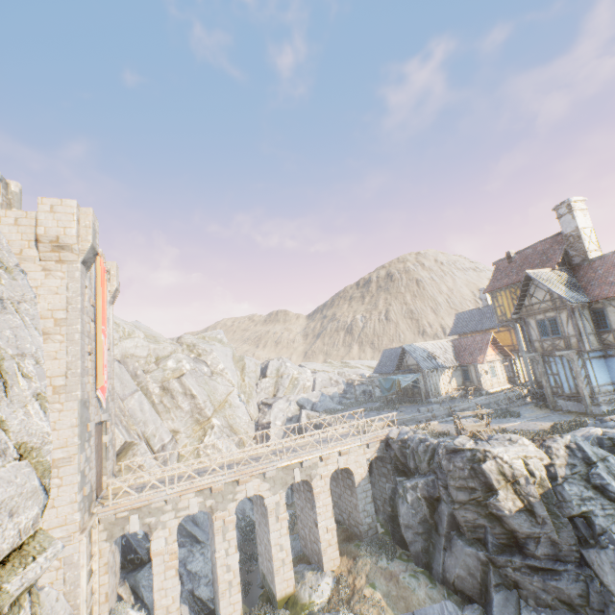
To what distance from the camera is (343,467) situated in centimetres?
2020

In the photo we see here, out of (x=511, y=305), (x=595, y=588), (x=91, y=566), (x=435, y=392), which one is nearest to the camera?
(x=595, y=588)

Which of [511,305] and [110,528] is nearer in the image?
[110,528]

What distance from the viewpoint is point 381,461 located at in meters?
22.5

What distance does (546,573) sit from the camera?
13023mm

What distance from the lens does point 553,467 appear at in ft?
46.1

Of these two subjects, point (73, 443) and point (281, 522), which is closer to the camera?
point (73, 443)

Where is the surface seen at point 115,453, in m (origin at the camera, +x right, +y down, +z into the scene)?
(-13.00, 9.88, 20.86)

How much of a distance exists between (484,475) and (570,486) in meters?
3.23

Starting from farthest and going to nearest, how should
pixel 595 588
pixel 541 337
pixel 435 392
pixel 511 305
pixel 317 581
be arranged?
1. pixel 435 392
2. pixel 511 305
3. pixel 541 337
4. pixel 317 581
5. pixel 595 588

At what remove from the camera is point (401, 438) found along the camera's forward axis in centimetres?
2044

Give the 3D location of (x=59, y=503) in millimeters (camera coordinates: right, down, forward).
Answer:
(-10173, 8009, 12594)

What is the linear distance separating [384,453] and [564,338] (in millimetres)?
14505

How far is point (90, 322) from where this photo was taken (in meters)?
16.3

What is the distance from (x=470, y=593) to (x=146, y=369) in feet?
102

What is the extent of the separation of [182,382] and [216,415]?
16.9ft

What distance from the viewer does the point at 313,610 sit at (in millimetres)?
16344

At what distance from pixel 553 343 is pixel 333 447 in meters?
17.0

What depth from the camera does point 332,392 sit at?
4312 centimetres

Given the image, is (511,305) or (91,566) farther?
(511,305)

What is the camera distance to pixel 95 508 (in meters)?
15.0

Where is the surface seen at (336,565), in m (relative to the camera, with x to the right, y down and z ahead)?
(1.78, 15.67, 18.67)

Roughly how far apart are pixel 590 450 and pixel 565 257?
15474 millimetres
